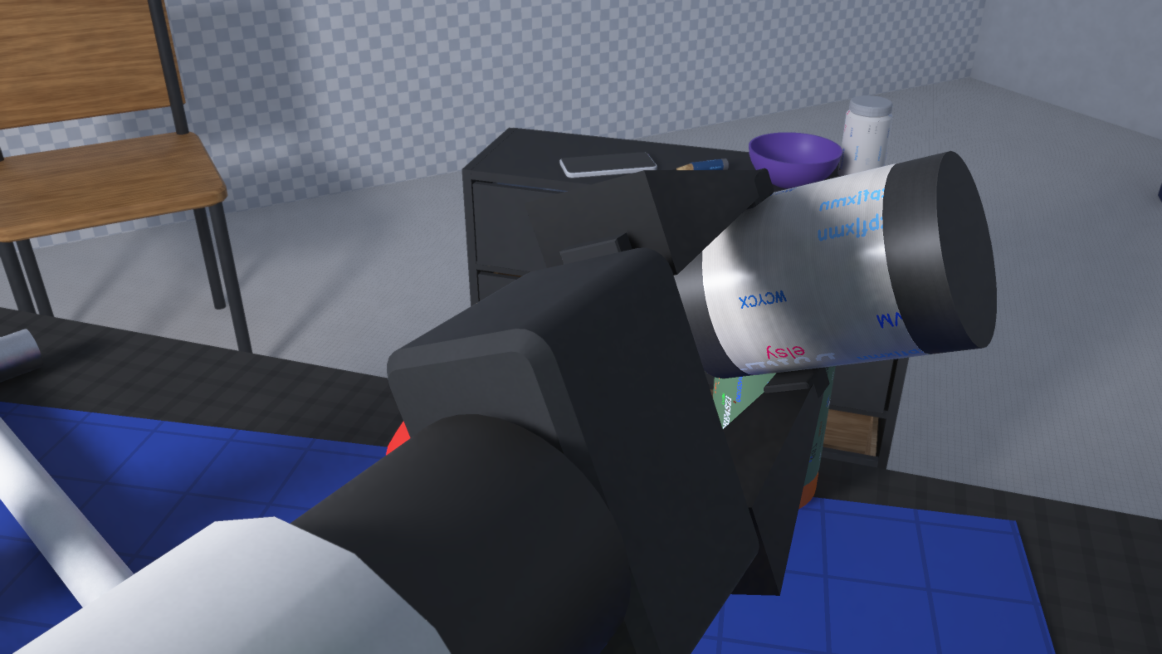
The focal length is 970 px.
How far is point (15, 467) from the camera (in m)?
0.505
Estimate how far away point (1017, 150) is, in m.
3.449
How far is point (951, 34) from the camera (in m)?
4.070
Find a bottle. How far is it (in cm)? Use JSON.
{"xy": [847, 273], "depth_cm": 27.7}
